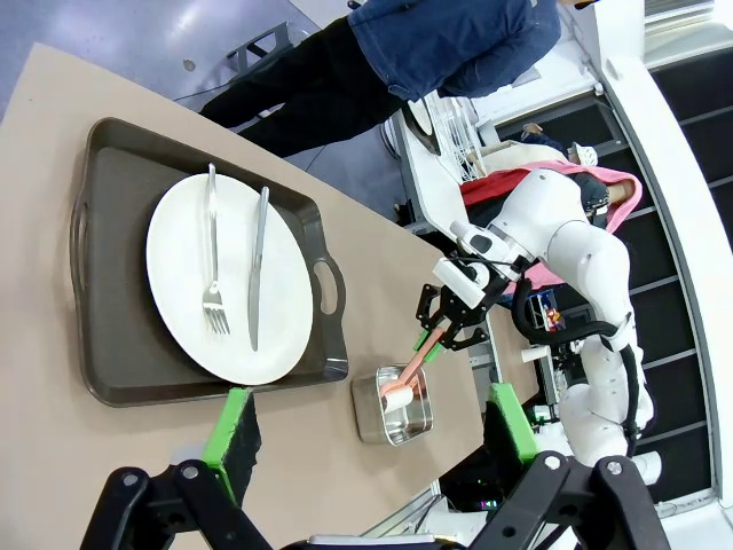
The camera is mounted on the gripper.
The z-distance from the camera to the pan at x=401, y=422 is 2.4 ft.
The z-distance from the camera to the plate at x=178, y=264 is 1.3 ft.
The z-distance from the camera to pixel x=488, y=191 is 6.4 ft.
The z-distance from the camera to pixel x=694, y=482 is 10.3 ft.
The z-distance from the camera to pixel x=348, y=316 is 2.3 ft.
The z-distance from the camera to pixel x=710, y=369 is 10.3 ft.
From the viewpoint of this photo, pixel x=706, y=158 is 10.5 ft away.
From where the picture was taken, pixel x=667, y=244 is about 12.2 ft away.
